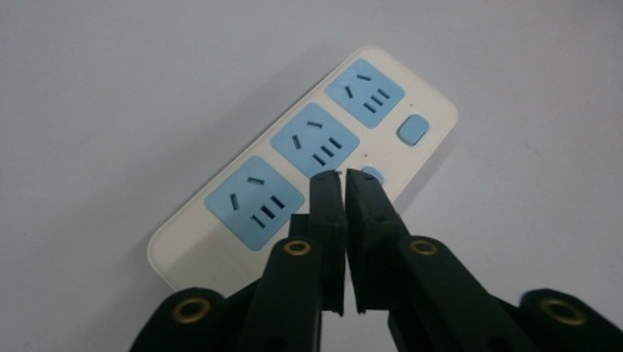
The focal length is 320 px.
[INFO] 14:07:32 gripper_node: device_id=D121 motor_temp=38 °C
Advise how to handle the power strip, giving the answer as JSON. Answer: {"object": "power strip", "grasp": "close the jaws across the narrow sides of the casing", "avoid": ["poking the socket slots", "pressing the buttons"], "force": "firm but gentle"}
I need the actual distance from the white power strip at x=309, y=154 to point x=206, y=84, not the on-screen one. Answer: Approx. 3.5 inches.
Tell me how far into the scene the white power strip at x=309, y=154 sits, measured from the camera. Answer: Approx. 6.3 inches.
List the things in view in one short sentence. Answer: A power strip, a pale surface and a black gripper are in view.
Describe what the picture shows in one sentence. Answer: A white power strip with light blue socket panels lies on a plain pale surface, with the black jaws of a gripper reaching in from the bottom edge.
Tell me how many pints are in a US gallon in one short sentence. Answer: There are eight pints in a US gallon.
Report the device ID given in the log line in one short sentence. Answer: The device ID is D121.
